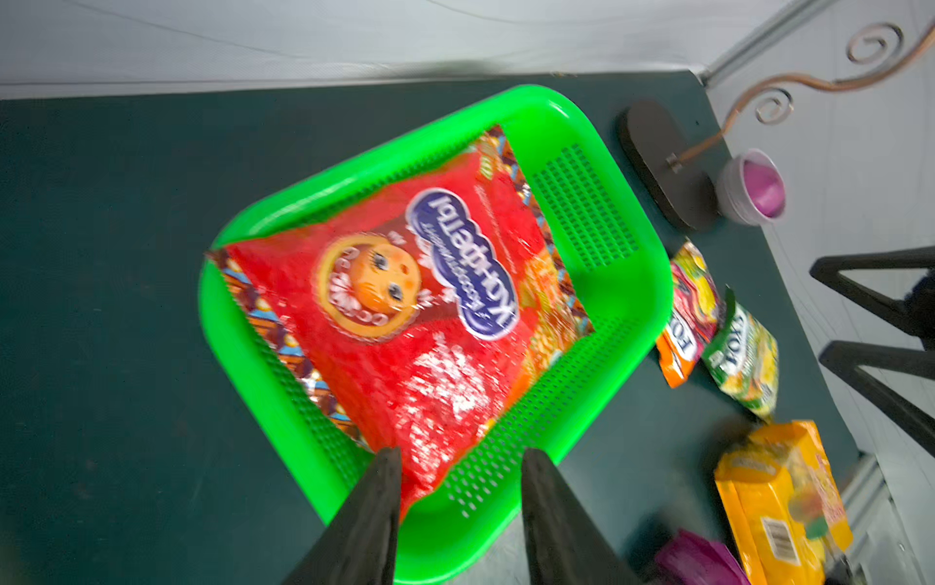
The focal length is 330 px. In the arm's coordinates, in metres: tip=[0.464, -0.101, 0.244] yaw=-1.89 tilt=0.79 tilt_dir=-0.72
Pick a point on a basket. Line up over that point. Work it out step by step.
Basket: at (608, 244)
Spot straight below the gripper: (392, 418)
Gap right in the image ≈ 0.238 m
Gap up in the image ≈ 0.154 m
Image right, in the arm's axes = (cos(yaw), sin(yaw)) = (cos(-1.89), sin(-1.89)) = (-0.314, -0.949)
Image up, in the arm's axes = (-sin(yaw), cos(yaw)) = (0.949, -0.314)
Move = gap right · image right + gap up · image up = 0.238 · (-0.314, -0.949) + 0.154 · (0.949, -0.314) = (0.071, -0.274) m
Target = tip + move = (0.464, -0.101) + (0.071, -0.274) = (0.535, -0.375) m
Distance to move = √(0.071² + (-0.274)²) = 0.283 m
Lined up before the move (within 0.02 m)? 0.283 ≥ 0.02, so no
